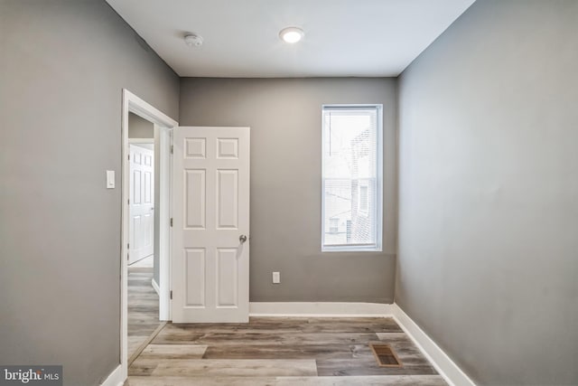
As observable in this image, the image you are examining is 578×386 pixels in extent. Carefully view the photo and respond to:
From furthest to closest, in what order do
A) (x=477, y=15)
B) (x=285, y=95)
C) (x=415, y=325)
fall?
(x=285, y=95), (x=415, y=325), (x=477, y=15)

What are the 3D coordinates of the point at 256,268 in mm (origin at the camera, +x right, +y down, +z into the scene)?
(-360, 852, 2893)

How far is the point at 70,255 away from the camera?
143 cm

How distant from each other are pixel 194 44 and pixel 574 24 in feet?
7.64

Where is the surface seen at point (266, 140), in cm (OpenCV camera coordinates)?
(-25, -59, 289)

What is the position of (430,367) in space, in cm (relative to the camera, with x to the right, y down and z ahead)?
(112, 138, 204)

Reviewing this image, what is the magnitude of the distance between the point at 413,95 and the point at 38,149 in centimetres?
283

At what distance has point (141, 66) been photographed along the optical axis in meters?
2.10

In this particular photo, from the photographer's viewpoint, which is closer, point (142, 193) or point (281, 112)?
point (281, 112)

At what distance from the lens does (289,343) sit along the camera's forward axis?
2350 mm

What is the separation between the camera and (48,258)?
4.24 feet

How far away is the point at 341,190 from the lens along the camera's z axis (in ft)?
9.73

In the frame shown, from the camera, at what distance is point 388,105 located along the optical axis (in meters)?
2.89

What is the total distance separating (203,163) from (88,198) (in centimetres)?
126

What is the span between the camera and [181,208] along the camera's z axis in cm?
271

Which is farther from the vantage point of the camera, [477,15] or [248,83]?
[248,83]

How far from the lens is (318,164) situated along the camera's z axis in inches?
114

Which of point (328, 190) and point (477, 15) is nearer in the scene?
point (477, 15)

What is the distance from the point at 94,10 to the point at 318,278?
290 cm

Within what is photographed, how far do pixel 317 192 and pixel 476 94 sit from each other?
64.7 inches

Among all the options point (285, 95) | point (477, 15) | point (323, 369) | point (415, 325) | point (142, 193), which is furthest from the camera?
point (142, 193)

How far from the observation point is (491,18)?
1.54 metres

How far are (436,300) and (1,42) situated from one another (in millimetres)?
3011
